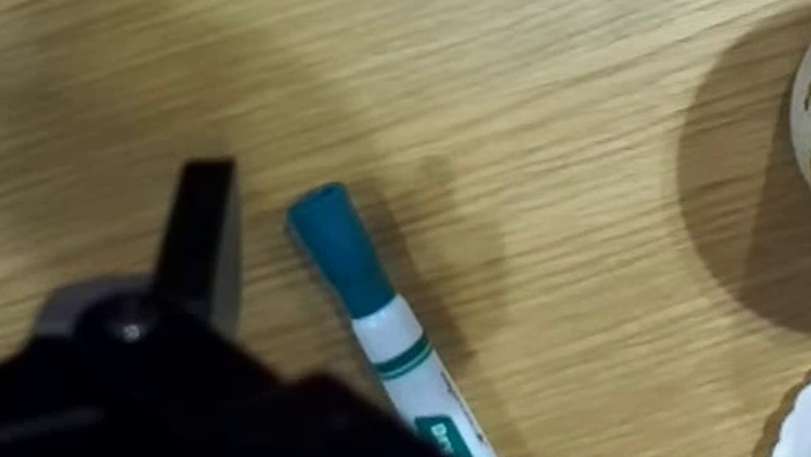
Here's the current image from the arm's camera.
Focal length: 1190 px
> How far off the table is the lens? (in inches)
The camera is at 12.7 in.
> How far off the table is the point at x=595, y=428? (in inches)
Its height is 0.0 in.
